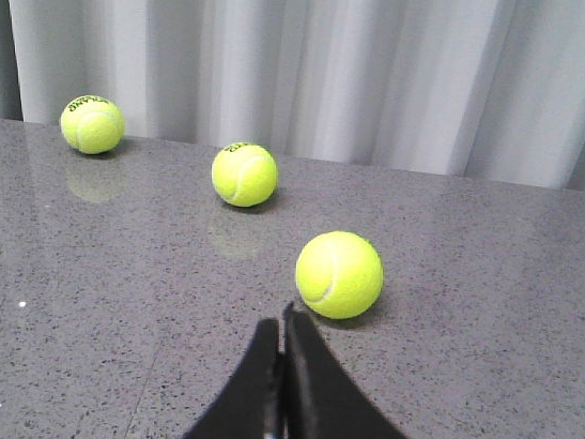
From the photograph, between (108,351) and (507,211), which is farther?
(507,211)

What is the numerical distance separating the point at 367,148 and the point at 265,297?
346mm

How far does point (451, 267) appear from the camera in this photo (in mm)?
500

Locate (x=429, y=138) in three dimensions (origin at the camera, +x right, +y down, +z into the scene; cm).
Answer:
(17.6, -10.4, 68.6)

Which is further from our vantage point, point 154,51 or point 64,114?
point 154,51

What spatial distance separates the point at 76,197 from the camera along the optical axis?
1.721ft

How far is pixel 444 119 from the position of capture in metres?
0.667

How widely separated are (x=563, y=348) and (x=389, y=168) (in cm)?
35.2

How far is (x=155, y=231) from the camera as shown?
19.21 inches

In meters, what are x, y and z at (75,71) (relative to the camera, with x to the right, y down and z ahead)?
(-0.280, -0.191, 0.671)

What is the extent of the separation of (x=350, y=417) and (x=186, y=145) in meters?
0.630

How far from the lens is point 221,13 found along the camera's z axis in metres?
0.622

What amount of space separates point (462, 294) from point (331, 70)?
0.323 m

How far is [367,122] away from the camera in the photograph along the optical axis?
68.3 centimetres

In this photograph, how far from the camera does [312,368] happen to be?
0.294 feet

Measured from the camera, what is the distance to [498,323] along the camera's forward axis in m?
0.435

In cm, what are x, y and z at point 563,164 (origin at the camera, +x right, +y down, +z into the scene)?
(34.4, -7.0, 68.6)

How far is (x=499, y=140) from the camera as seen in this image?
702 mm

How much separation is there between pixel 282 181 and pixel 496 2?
307 millimetres

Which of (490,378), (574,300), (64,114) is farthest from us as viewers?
(64,114)

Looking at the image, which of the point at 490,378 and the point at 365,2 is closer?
the point at 490,378

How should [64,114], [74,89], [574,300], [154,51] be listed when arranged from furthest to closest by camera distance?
[74,89]
[154,51]
[64,114]
[574,300]

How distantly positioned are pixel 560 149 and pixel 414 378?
0.444 metres
